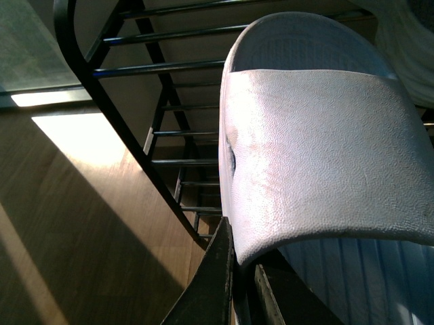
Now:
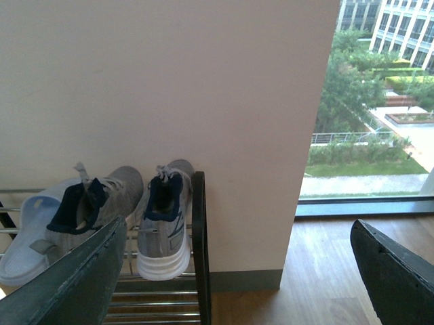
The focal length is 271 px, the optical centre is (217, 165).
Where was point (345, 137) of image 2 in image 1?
out of view
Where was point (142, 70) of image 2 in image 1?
out of view
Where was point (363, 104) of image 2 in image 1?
out of view
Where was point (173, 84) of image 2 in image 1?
out of view
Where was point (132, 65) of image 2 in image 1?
out of view
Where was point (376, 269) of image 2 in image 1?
on the gripper
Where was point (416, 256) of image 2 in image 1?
on the gripper
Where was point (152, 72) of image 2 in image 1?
out of view
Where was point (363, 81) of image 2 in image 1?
out of view
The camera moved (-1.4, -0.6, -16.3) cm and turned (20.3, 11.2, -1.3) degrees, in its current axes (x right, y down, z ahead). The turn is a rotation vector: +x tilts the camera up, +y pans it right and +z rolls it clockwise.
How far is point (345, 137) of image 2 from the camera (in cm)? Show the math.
Match in image 1: out of view, so can't triangulate
Depth: about 112.3 cm
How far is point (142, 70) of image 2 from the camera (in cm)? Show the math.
Match in image 1: out of view, so can't triangulate
Depth: about 51.0 cm
